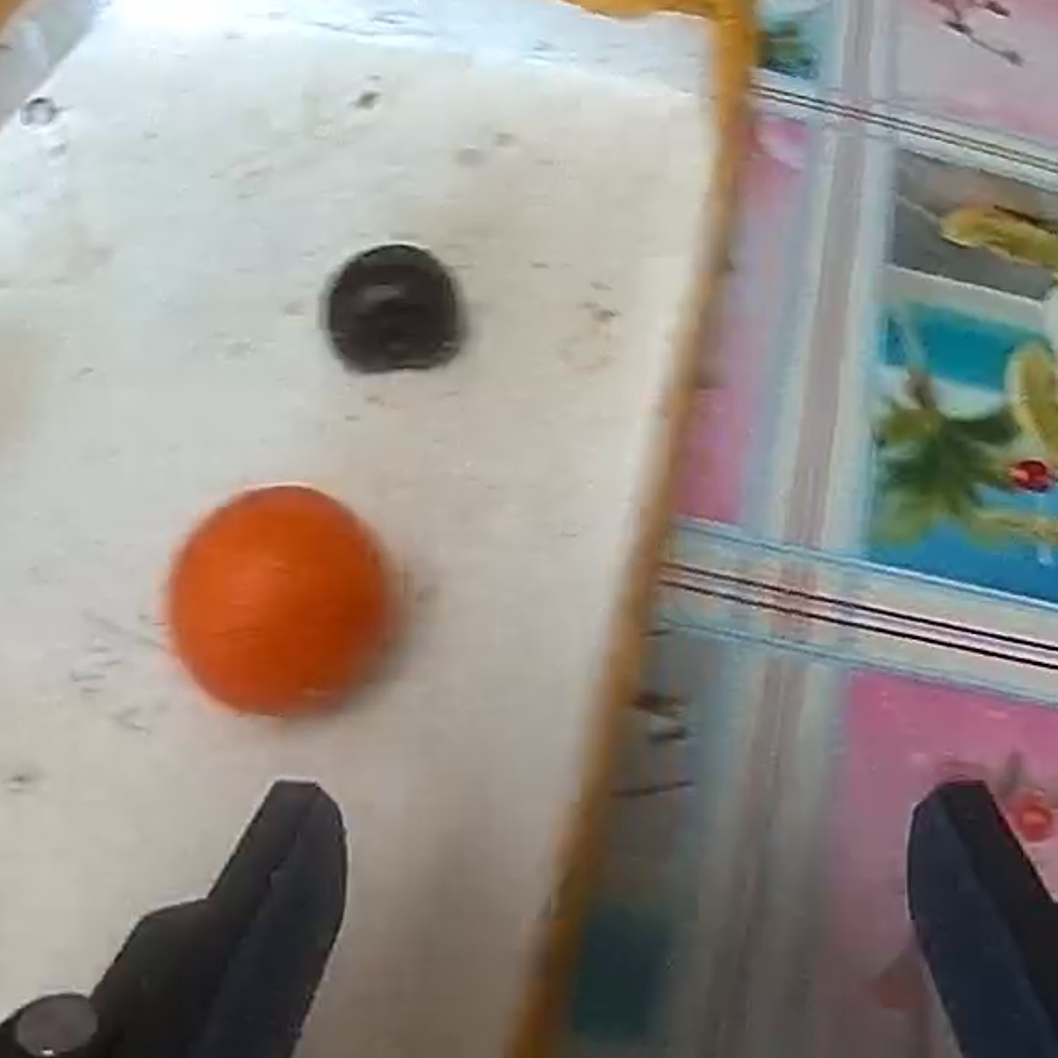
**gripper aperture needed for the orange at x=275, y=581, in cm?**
3.3 cm

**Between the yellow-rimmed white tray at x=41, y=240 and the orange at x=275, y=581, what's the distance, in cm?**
13.0 cm

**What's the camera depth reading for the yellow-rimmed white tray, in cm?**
22.5 cm

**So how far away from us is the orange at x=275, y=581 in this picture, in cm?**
15.2 cm

